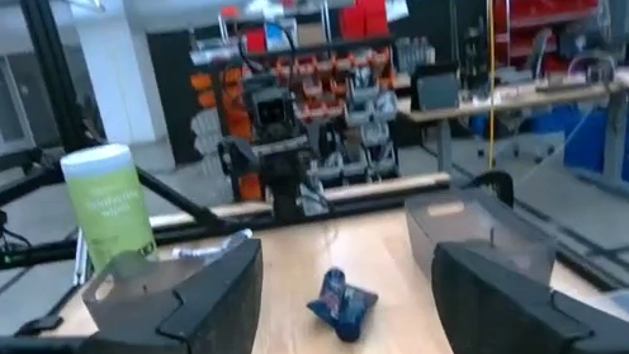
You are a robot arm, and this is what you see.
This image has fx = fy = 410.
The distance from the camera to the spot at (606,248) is 2.07 metres.
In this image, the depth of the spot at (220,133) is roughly 2.72 metres.
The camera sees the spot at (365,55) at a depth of 2.24 metres.
